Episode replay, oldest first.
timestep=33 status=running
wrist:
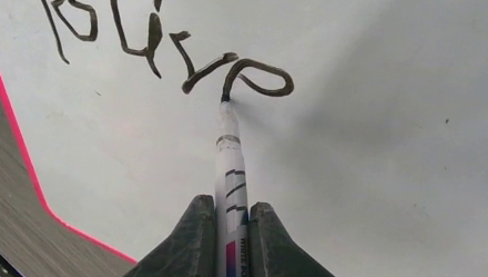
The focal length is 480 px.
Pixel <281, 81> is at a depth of 6.8 inches.
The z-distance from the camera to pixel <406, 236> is 7.9 inches.
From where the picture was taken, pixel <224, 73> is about 7.2 inches away.
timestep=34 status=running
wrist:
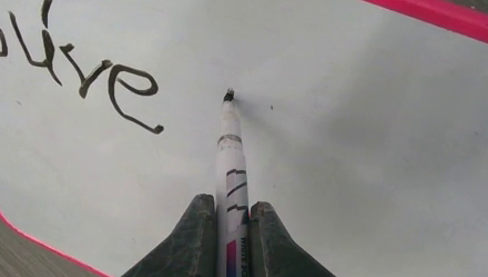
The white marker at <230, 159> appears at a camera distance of 5.9 inches.
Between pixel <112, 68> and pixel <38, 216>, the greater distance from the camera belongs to pixel <38, 216>.
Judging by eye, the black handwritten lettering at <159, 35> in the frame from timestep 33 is 7.2 inches from the camera.
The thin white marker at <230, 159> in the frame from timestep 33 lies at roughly 5.9 inches from the camera.
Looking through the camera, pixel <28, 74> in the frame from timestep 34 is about 9.4 inches away.
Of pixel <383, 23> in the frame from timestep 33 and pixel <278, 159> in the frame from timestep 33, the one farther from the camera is pixel <278, 159> in the frame from timestep 33.
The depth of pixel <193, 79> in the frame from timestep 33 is 7.6 inches.
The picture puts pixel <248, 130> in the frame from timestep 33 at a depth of 7.8 inches.
